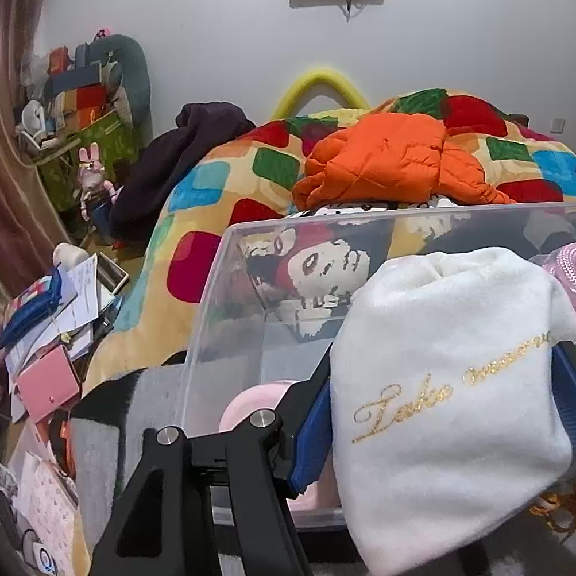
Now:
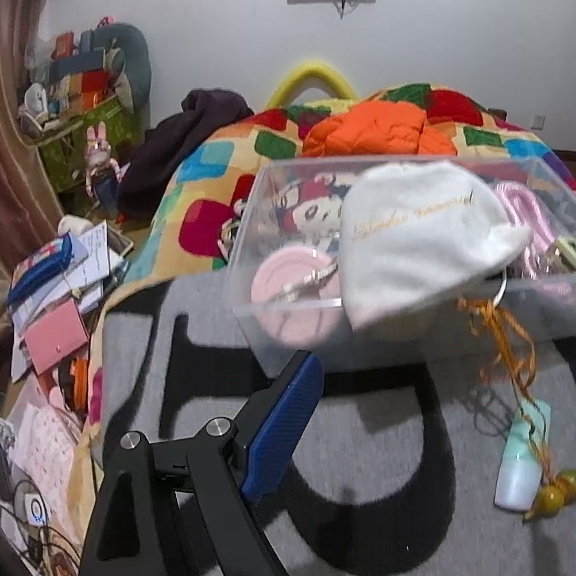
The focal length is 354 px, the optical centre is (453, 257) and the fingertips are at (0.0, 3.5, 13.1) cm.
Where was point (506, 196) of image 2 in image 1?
[571, 267]
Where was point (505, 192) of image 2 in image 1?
[570, 261]
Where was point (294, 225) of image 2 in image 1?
[290, 281]
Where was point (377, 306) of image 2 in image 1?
[409, 551]
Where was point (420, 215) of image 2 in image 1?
[474, 382]
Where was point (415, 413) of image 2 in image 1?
out of view
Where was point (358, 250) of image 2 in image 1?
[368, 456]
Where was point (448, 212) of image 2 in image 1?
[520, 368]
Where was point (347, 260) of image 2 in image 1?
[351, 473]
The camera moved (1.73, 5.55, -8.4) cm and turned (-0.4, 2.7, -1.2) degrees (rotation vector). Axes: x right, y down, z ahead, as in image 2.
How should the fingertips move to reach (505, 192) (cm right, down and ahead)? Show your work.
In image 1: (570, 261)
Lens distortion: small
With the camera's turn undone = (570, 261) rotated by (0.4, -2.7, 1.2) degrees = (552, 261)
Shift in y = 261 − 192 = 69 px
Pixels from centre = 261 − 257 = 4 px
Depth = (focal length × move down − pixels from centre × move ahead) / shift = (354 × 5.55 − 4 × (-8.4)) / 69 = (1964.7 − (-33.6)) / 69 = 1998.3 / 69 = 29.0 cm
Right of the camera = (x − centre x) × depth / focal length = (505 − 453) × 29.0 / 354 = 4.3 cm
Down from the camera = (y − centre y) × depth / focal length = (192 − 257) × 29.0 / 354 = -5.3 cm
Offset = (right, down, depth) − fingertips = (4.3, -5.3, 29.0) − (0.0, 3.5, 13.1) = (4.3, -8.8, 15.9) cm
Between the fingers? no
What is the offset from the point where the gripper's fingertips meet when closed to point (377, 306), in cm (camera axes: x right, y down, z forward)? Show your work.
In image 1: (409, 551)
Lens distortion: too large to triangulate
Depth by eye ≈ 15.3 cm
Right of the camera = (x − centre x) × depth / focal length = (377 − 453) × 15.3 / 354 = -3.3 cm
Down from the camera = (y − centre y) × depth / focal length = (306 − 257) × 15.3 / 354 = 2.1 cm
Offset = (right, down, depth) − fingertips = (-3.3, 2.1, 15.3) − (0.0, 3.5, 13.1) = (-3.3, -1.4, 2.2) cm
Between the fingers? no
